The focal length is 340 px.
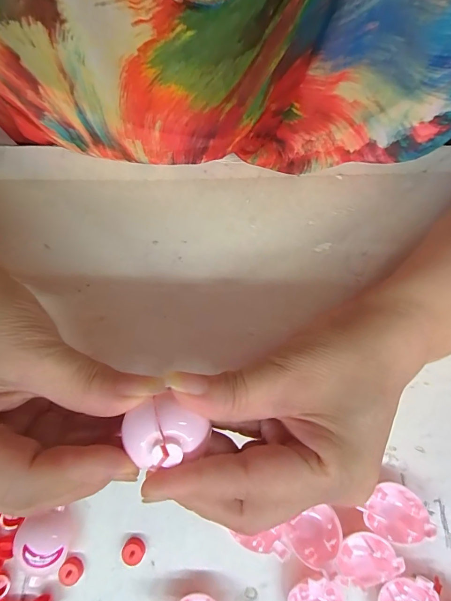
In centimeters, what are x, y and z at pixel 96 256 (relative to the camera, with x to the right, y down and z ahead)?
(-8.5, -2.9, 22.4)

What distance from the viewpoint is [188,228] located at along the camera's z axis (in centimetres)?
22.5

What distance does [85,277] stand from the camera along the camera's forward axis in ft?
0.729

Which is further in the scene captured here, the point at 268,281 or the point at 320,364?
the point at 268,281

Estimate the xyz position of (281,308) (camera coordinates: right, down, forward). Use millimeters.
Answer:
(35, 5, 210)

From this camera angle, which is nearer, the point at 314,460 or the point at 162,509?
the point at 314,460

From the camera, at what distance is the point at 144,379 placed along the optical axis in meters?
0.138

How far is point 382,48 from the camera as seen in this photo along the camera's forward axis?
0.154 meters

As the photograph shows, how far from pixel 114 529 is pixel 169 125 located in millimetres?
236

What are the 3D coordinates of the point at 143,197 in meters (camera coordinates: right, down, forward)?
(-0.055, -0.070, 0.230)

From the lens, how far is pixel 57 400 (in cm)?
13.4

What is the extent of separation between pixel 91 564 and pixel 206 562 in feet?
0.213

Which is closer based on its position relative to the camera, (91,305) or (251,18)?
(251,18)

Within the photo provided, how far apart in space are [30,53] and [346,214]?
19.6 centimetres

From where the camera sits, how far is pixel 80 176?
0.234 meters

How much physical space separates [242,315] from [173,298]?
46 millimetres

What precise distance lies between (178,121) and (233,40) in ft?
0.161

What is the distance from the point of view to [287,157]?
0.671 feet

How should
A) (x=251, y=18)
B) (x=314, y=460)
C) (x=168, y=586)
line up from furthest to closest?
(x=168, y=586)
(x=251, y=18)
(x=314, y=460)

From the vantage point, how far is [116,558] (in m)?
0.193

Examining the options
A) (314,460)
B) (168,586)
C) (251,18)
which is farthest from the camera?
(168,586)

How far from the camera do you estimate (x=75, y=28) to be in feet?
0.514

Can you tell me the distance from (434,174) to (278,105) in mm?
119
